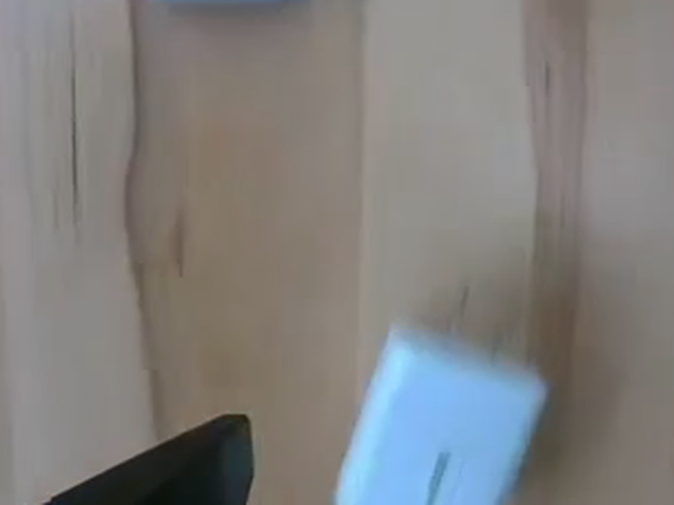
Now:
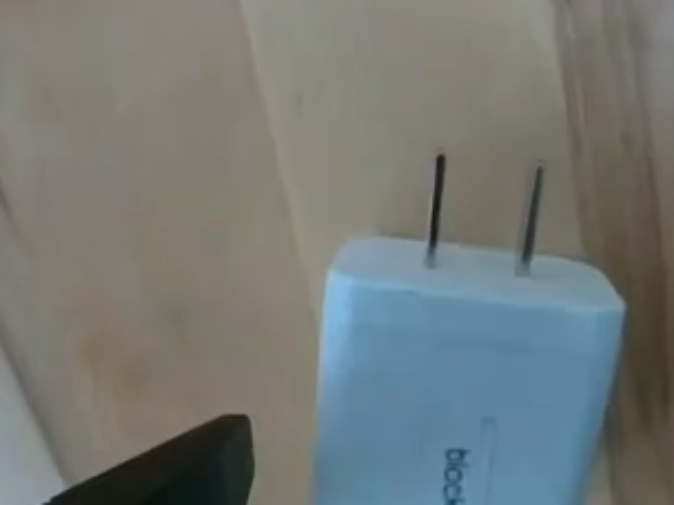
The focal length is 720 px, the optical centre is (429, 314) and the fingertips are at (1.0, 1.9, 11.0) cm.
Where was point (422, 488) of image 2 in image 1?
[418, 474]
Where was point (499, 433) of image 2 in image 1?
[464, 455]
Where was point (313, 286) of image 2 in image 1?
[365, 344]
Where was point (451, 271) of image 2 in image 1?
[455, 354]
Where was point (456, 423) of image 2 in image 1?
[443, 443]
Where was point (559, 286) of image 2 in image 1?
[515, 373]
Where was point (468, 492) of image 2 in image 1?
[444, 484]
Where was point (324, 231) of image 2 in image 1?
[379, 311]
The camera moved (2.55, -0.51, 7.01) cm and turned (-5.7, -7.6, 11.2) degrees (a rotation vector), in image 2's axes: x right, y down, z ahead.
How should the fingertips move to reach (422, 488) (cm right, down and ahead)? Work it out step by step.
In image 1: (418, 474)
Lens distortion: small
With the camera's turn undone = (418, 474) rotated by (5.7, 7.6, -11.2) degrees = (537, 392)
Disparity in x = 537 - 422 = 115 px
Pixels from centre = 537 - 429 = 108 px
Depth = (focal length × move right - pixels from centre × move ahead) / disparity = (720 × 2.55 - 108 × 7.01) / 115 = (1836 - 757.08) / 115 = 1078.92 / 115 = 9.4 cm
Right of the camera = (x - centre x) × depth / focal length = (422 - 429) × 9.4 / 720 = -0.1 cm
Down from the camera = (y - centre y) × depth / focal length = (488 - 314) × 9.4 / 720 = 2.3 cm
From the fingertips = (right, down, depth) - fingertips = (-0.1, 2.3, 9.4) - (1.0, 1.9, 11.0) = (-1.1, 0.4, -1.6) cm
Between the fingers? yes
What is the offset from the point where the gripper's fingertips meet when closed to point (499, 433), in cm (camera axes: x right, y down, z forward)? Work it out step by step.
In image 1: (464, 455)
Lens distortion: small
With the camera's turn undone = (464, 455) rotated by (5.7, 7.6, -11.2) degrees = (579, 365)
Disparity in x = 579 - 499 = 80 px
Pixels from centre = 579 - 429 = 150 px
Depth = (focal length × move right - pixels from centre × move ahead) / disparity = (720 × 2.55 - 150 × 7.01) / 80 = (1836 - 1051.5) / 80 = 784.5 / 80 = 9.8 cm
Right of the camera = (x - centre x) × depth / focal length = (499 - 429) × 9.8 / 720 = 1.0 cm
Down from the camera = (y - centre y) × depth / focal length = (433 - 314) × 9.8 / 720 = 1.6 cm
From the fingertips = (right, down, depth) - fingertips = (1.0, 1.6, 9.8) - (1.0, 1.9, 11.0) = (0.0, -0.3, -1.2) cm
Between the fingers? yes
